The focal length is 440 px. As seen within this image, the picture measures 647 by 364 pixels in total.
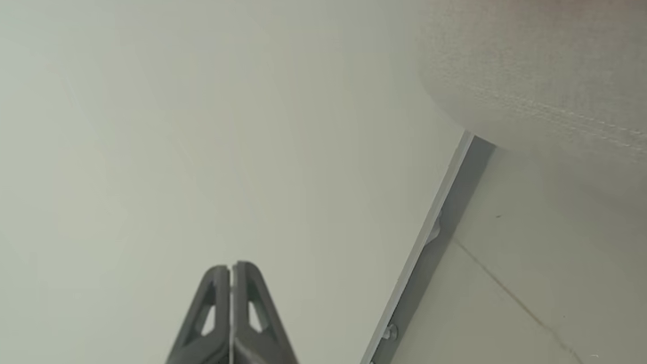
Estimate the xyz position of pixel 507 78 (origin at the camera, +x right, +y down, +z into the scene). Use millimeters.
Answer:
(109, -62, 297)

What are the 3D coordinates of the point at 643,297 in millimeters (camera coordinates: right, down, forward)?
(343, 127, 544)

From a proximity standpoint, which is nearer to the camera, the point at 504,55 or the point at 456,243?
the point at 504,55

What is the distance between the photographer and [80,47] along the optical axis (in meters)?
0.576

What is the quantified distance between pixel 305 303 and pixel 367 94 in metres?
0.399

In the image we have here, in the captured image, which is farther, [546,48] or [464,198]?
[464,198]

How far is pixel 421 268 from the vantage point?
926mm

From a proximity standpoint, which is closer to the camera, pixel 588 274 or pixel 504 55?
pixel 504 55

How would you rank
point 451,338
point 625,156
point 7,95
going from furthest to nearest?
1. point 451,338
2. point 7,95
3. point 625,156

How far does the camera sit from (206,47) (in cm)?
63.6

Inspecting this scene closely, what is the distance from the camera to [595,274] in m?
0.603

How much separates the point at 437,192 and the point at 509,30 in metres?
0.565

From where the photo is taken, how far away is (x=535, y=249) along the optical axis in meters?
0.704

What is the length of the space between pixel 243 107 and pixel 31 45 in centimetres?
31.9

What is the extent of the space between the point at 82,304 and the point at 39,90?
0.382 metres

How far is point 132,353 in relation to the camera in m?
0.773

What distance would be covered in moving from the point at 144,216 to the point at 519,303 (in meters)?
0.590

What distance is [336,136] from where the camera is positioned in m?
0.745

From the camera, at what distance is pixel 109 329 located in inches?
29.12

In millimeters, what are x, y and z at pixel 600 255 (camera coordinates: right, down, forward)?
(331, 91, 605)

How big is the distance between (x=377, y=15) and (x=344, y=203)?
305 millimetres

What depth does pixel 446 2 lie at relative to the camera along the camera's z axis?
359 millimetres

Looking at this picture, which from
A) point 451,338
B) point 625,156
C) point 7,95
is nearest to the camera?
point 625,156
